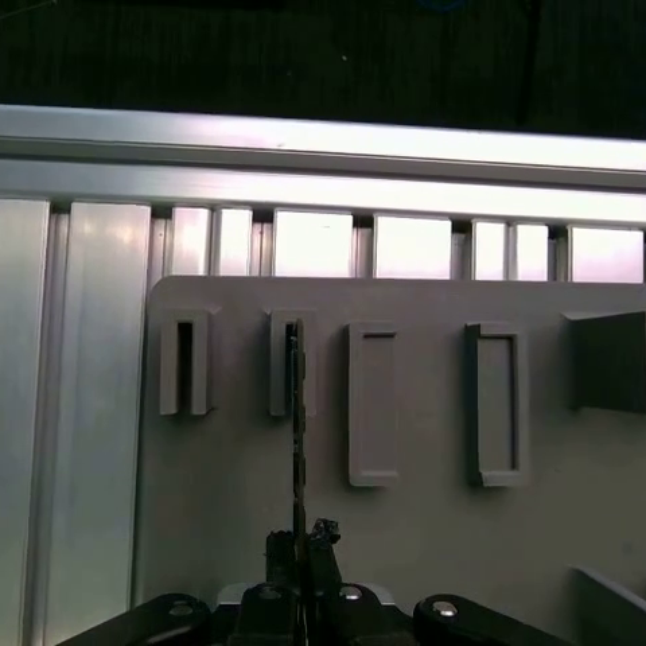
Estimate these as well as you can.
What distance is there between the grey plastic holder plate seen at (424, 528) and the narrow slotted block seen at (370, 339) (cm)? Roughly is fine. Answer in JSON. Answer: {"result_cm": 7}
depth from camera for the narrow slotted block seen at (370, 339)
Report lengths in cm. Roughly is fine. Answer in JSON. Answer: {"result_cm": 19}
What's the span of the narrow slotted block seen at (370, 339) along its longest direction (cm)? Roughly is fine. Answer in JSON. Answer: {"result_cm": 6}
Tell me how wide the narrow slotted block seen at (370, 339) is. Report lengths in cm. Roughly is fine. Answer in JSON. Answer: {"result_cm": 2}
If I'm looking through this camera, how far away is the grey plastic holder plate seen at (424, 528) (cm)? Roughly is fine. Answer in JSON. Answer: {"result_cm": 20}
